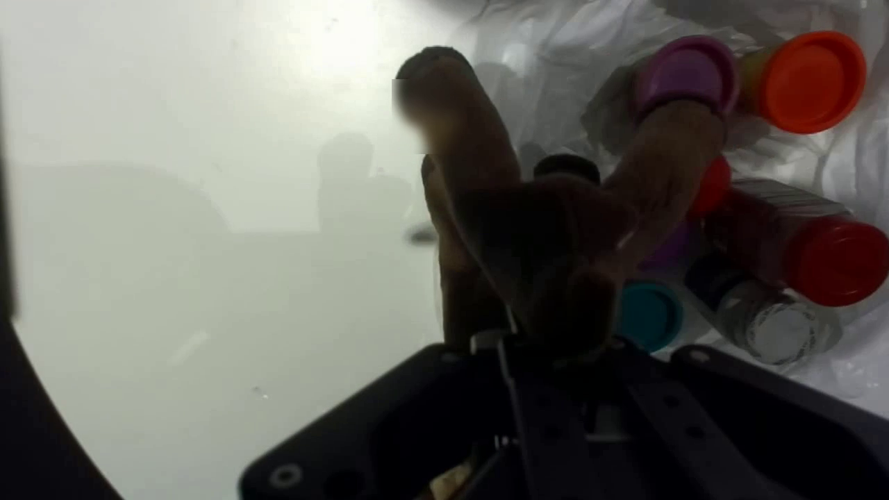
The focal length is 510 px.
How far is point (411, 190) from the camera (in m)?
0.346
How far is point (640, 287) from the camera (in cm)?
30.8
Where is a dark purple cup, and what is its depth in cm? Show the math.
Pixel: (690, 71)
Opposite edges: (636, 76), (737, 75)
Apparent size = √((737 − 636)² + (76 − 75)²) = 101 px
Physical size ≈ 5.0 cm
Distance from the camera = focal length × physical size / apparent size = 510 × 5.0 / 101 = 25.2 cm
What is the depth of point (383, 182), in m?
0.346
